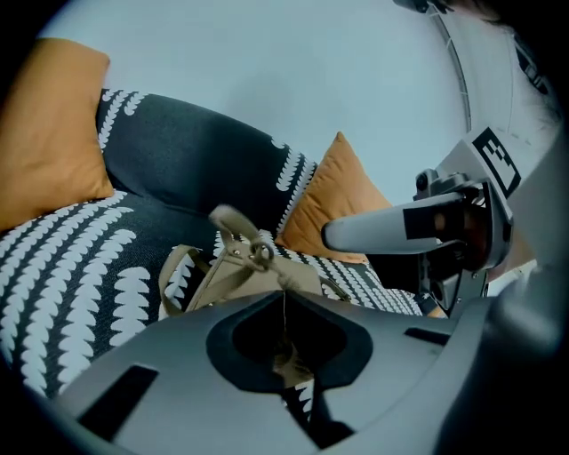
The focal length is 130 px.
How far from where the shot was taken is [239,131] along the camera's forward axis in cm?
34.5

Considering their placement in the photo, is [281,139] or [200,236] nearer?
[200,236]

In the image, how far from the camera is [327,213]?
1.252 feet

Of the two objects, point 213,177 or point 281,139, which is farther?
point 281,139

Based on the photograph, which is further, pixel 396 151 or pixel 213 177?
pixel 396 151

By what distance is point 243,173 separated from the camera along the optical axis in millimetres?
386

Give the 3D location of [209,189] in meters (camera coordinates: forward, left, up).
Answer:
(0.364, 0.226, 0.110)

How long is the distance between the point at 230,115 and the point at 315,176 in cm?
35.0

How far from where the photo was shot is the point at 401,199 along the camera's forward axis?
3.082 feet

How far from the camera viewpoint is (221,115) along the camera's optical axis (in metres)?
0.319

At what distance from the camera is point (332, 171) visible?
35.5 cm

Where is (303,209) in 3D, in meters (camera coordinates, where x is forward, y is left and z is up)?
(0.394, -0.055, 0.051)

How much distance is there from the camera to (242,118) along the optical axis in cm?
37.5

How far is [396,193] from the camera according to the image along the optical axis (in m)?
0.871

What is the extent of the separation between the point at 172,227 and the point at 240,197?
213 millimetres

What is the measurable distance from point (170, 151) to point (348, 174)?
514 millimetres

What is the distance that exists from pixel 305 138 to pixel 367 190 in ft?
1.033

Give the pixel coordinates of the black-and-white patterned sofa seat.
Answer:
[72,267]
